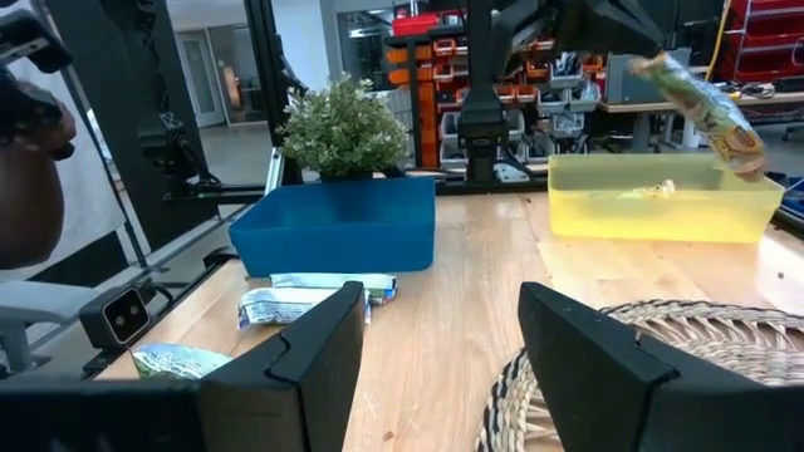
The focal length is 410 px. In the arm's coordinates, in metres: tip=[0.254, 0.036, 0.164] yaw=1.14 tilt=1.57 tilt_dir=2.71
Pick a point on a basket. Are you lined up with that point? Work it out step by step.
Basket: at (746, 339)
Spot straight below the gripper: below the picture
Error right in the picture ≈ 0.247 m
Error up in the picture ≈ 0.172 m
Picture right, in the arm's axes = (cos(yaw), sin(yaw)) = (cos(1.14), sin(1.14)) = (0.418, 0.909)
Picture up, in the arm's axes = (-sin(yaw), cos(yaw)) = (-0.909, 0.418)
Move = error right × picture right + error up × picture up = 0.247 × (0.418, 0.909) + 0.172 × (-0.909, 0.418) = (-0.053, 0.296) m
Target = tip + move = (0.254, 0.036) + (-0.053, 0.296) = (0.201, 0.332) m
Distance to move = √((-0.053)² + 0.296²) = 0.301 m
Lined up (within 0.02 m)? 0.301 ≥ 0.02, so no
